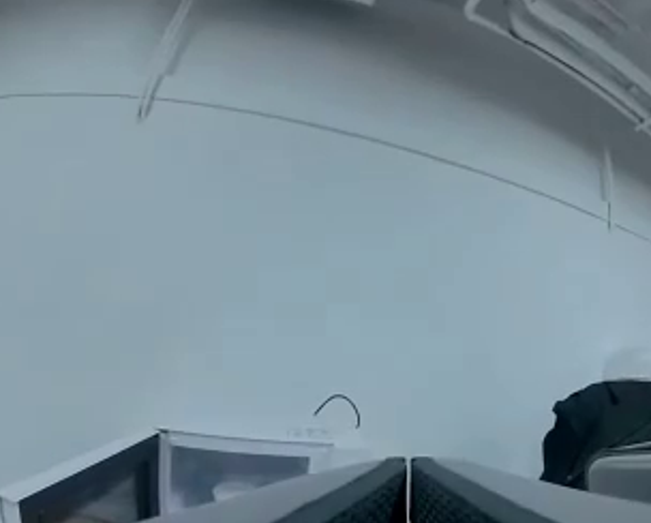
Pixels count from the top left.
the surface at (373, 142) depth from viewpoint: 1.375 m.
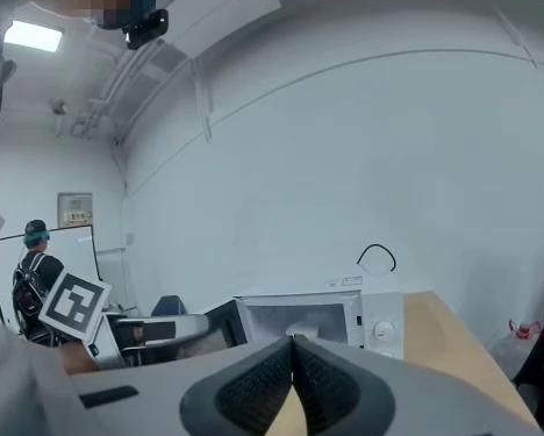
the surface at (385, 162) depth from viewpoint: 0.734 m.
